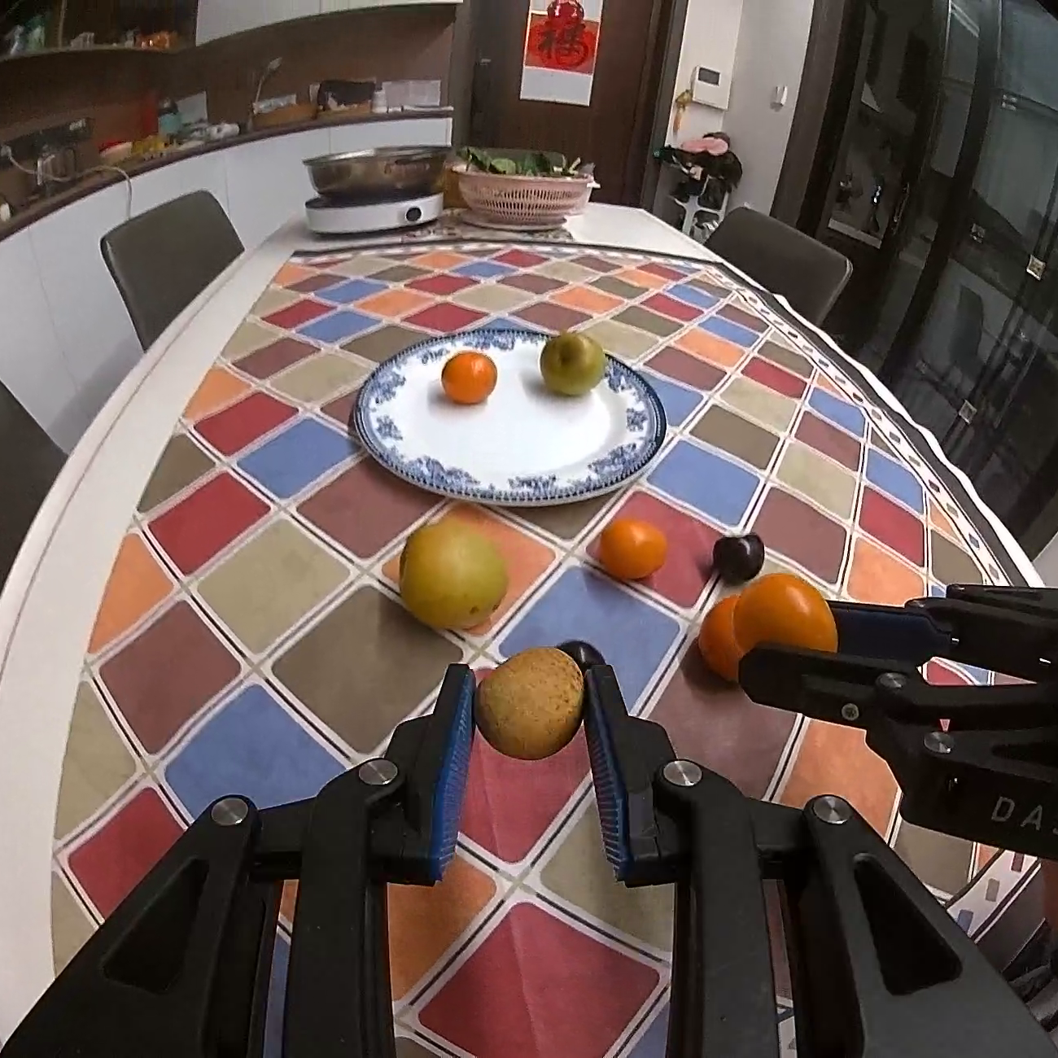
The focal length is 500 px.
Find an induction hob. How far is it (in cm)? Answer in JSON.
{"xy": [377, 192], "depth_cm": 62.8}
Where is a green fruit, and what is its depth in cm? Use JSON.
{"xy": [572, 365], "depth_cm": 33.8}
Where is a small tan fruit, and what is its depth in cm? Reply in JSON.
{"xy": [531, 705], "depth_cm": 10.6}
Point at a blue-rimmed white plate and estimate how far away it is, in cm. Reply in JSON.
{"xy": [519, 489], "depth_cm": 28.0}
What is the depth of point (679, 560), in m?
0.27
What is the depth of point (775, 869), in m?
0.06
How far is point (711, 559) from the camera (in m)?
0.28
